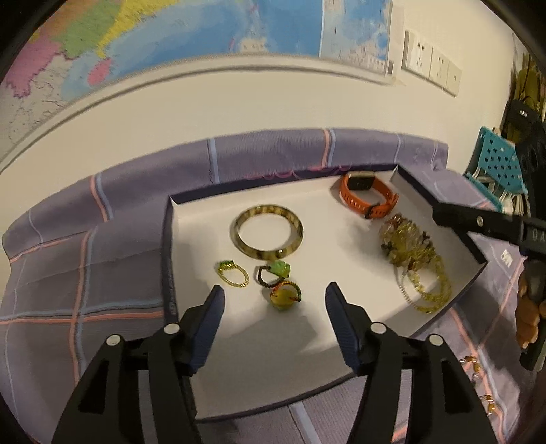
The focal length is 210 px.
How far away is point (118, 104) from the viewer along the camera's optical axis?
0.533 ft

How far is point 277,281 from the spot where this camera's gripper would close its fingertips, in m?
0.030

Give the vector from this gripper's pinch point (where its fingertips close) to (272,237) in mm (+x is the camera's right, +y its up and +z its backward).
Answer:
(0, 34, -58)

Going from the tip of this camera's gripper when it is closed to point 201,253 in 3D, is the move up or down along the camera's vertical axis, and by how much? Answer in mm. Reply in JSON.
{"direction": "up", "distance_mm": 20}

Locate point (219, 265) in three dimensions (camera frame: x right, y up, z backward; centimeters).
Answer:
(-4.3, -2.3, -15.9)

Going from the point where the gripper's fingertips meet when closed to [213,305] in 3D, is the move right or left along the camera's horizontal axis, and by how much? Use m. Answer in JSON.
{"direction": "left", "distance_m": 0.030}

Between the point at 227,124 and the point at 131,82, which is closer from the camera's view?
the point at 131,82

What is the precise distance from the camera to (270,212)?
0.208 meters

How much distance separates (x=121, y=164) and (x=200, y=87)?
0.463 feet

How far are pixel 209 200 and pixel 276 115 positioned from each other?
15.7cm

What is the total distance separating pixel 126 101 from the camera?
0.165 m

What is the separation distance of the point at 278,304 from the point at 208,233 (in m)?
0.095

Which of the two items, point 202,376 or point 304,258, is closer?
point 202,376

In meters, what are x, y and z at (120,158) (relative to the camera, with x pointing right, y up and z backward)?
(-0.205, 0.103, -0.211)

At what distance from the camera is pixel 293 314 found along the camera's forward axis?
0.143m

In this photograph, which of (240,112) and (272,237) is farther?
(240,112)

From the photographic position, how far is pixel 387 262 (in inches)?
6.89

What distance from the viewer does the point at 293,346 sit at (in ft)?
0.418

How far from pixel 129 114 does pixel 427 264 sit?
37.8 cm

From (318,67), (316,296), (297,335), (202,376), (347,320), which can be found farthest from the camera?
(318,67)

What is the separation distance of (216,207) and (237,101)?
143 millimetres

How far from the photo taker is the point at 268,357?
122 mm

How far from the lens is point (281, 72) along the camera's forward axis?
20.9cm

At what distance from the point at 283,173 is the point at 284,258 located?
92mm

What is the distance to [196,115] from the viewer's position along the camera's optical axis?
8.59 inches

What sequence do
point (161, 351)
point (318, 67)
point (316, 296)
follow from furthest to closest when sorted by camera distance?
point (318, 67) → point (316, 296) → point (161, 351)

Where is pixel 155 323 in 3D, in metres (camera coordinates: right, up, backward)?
(-0.090, -0.066, -0.131)
